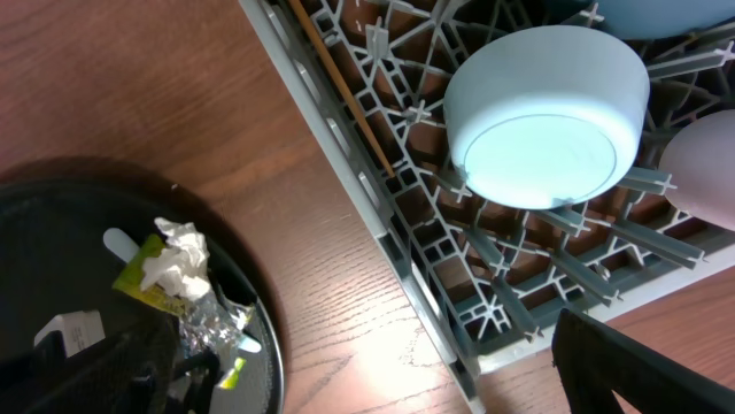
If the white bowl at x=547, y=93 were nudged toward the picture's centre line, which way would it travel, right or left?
left
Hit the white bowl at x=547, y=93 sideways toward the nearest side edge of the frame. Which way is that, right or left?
right
